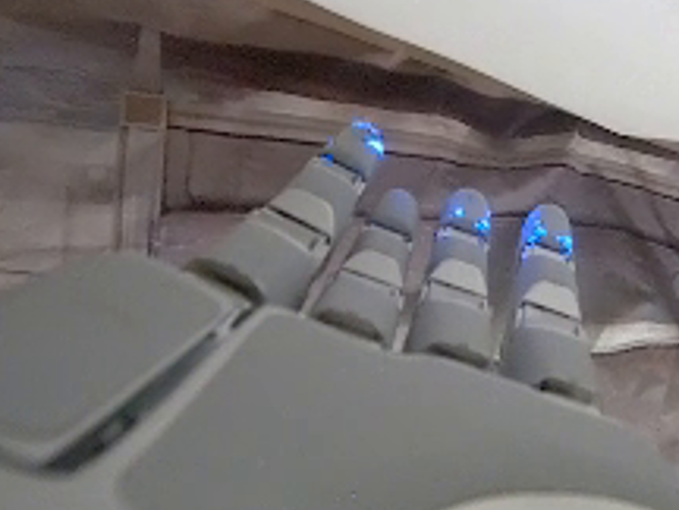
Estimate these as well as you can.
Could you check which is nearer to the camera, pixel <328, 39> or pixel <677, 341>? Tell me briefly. Between pixel <677, 341> and pixel <328, 39>, the nearer to the camera turns out to be pixel <328, 39>.
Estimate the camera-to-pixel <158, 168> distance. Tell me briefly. From the lens, pixel <158, 168> is about 526mm away.
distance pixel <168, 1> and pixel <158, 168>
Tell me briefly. A straight line from pixel <168, 1> to pixel <158, 168> would be 117mm long.
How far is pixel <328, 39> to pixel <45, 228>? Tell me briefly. The segment joining pixel <328, 39> and pixel <45, 228> has a length of 232mm.
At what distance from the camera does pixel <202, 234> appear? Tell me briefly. Looking through the camera, pixel <202, 234> is about 530mm away.
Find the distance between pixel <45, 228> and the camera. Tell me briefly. In this image, the depth of pixel <45, 228> is roughly 511mm.
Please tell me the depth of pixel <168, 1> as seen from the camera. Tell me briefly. Pixel <168, 1> is at a depth of 546mm.
